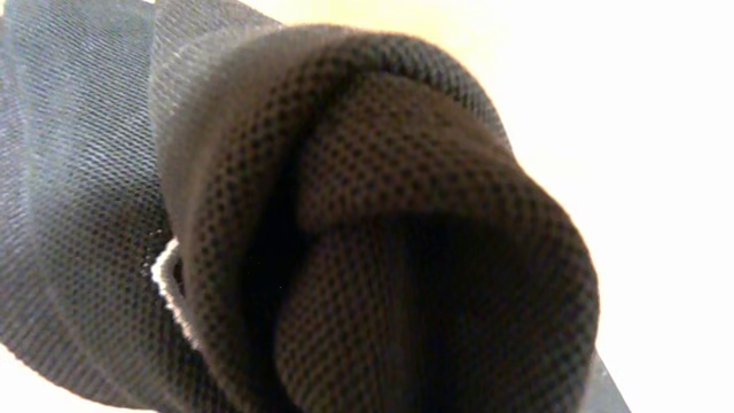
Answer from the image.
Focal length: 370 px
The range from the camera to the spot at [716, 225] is 31.9 centimetres.
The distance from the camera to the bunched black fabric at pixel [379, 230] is 5.4 centimetres.
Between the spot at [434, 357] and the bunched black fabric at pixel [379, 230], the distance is 2.4 centimetres.
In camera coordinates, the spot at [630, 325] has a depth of 29.7 centimetres.
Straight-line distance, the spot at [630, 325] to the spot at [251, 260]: 34.1 centimetres.
